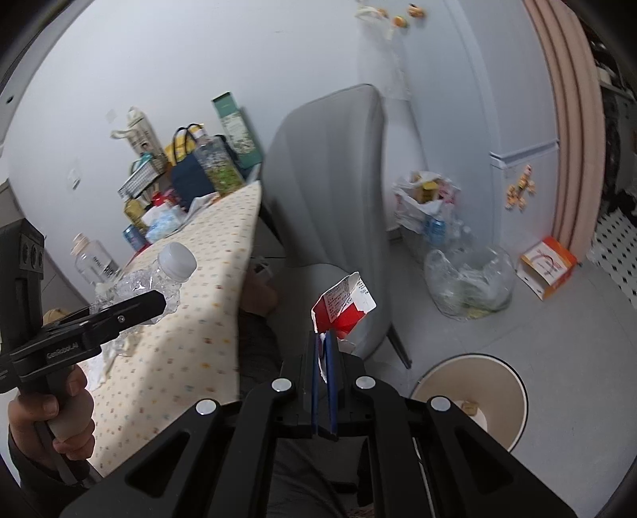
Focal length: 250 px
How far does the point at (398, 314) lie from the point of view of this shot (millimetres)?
Around 1013 millimetres

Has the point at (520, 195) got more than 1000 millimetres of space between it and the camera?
No

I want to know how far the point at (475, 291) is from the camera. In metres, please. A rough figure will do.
Around 0.74 metres

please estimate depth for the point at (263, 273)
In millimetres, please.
Around 1142 millimetres

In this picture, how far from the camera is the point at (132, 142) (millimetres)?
Around 747 millimetres

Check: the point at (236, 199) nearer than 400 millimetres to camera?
No

